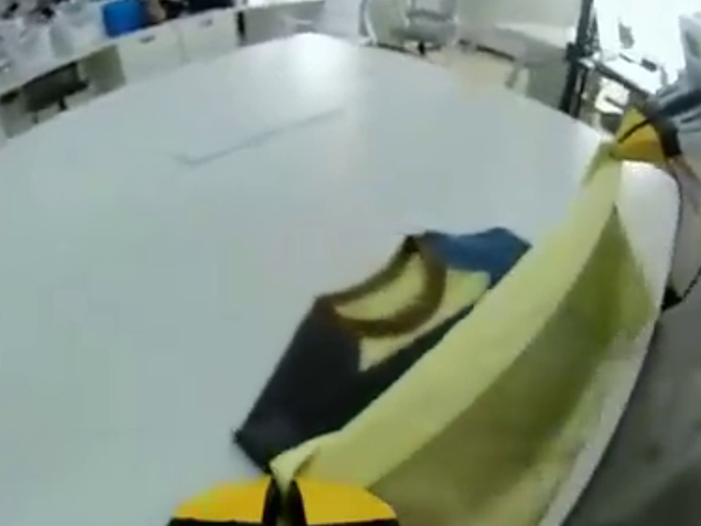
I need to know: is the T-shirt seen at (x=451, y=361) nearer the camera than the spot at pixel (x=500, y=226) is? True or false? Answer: true
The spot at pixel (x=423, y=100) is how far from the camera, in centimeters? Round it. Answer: 72 centimeters
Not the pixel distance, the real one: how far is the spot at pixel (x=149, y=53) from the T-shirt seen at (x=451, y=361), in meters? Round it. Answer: 2.46 meters
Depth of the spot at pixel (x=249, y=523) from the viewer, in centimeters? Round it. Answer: 8 centimeters
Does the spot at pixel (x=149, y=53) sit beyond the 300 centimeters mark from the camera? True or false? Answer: false
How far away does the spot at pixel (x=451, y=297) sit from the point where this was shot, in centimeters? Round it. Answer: 35 centimeters
